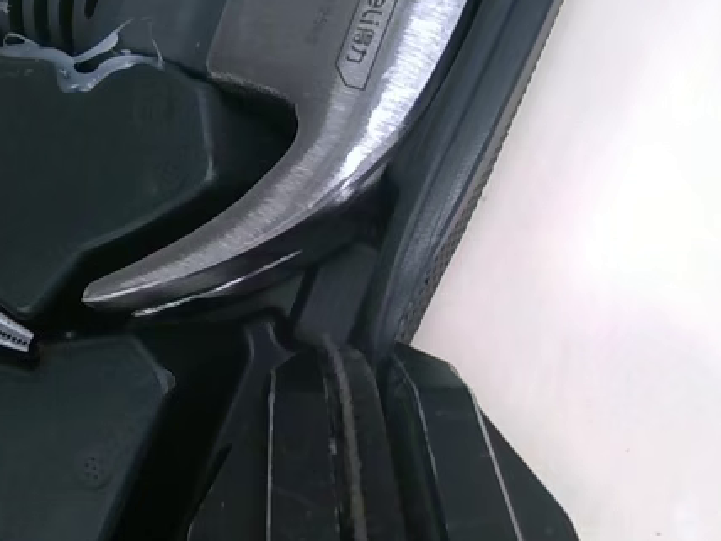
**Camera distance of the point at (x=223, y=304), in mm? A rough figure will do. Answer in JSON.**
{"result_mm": 100}

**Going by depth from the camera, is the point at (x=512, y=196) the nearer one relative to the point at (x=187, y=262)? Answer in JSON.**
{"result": false}

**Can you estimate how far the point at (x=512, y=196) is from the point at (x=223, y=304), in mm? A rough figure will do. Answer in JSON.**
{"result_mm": 55}

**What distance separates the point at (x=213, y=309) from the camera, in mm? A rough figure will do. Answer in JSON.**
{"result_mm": 101}

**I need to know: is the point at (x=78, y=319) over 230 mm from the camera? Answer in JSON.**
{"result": false}

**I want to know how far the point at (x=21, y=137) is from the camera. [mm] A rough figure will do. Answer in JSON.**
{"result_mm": 108}

